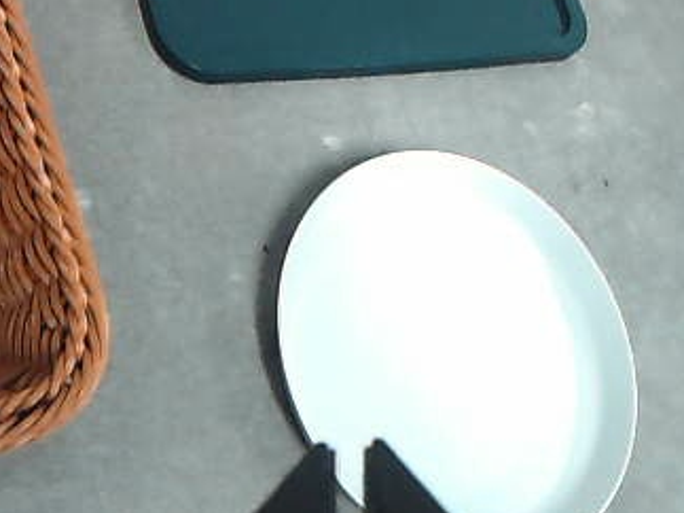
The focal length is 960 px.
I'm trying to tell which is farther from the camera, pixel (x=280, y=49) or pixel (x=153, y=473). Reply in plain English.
Pixel (x=280, y=49) is further away.
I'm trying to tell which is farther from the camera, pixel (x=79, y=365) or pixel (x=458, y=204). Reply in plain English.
Pixel (x=458, y=204) is further away.
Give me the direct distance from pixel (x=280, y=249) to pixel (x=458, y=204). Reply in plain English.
Around 100 mm, point to point.
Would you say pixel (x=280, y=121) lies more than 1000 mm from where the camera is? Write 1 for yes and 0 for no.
0
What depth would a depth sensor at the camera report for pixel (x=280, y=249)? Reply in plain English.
Depth: 420 mm.
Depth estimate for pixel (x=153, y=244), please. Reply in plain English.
About 393 mm from the camera.
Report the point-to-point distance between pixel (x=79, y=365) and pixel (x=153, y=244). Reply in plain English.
Estimated: 104 mm.
